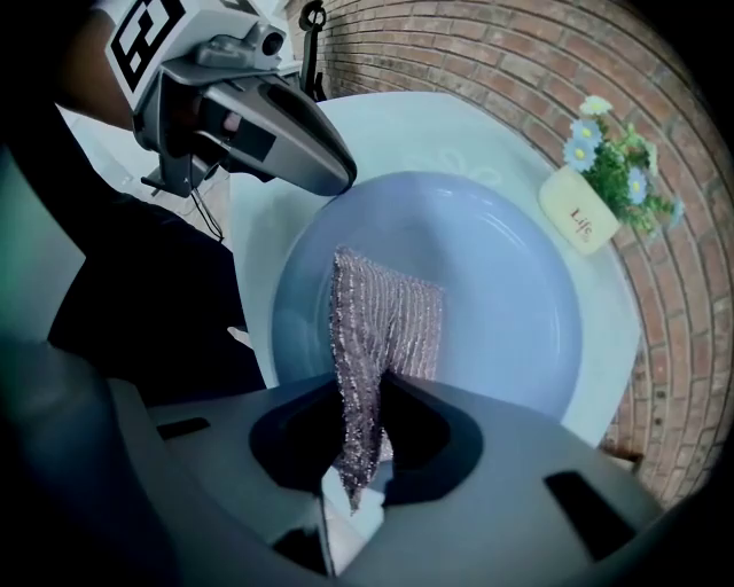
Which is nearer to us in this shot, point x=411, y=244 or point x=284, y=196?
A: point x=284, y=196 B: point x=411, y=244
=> B
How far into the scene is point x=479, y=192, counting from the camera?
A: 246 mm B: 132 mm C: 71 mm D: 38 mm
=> B
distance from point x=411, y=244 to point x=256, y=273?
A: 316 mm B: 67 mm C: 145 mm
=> C
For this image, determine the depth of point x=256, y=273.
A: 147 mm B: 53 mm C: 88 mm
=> A
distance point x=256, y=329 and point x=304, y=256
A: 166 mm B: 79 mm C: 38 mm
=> B
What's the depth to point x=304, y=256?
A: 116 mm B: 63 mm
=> A
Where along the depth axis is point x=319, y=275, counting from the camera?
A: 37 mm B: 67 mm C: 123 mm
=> C
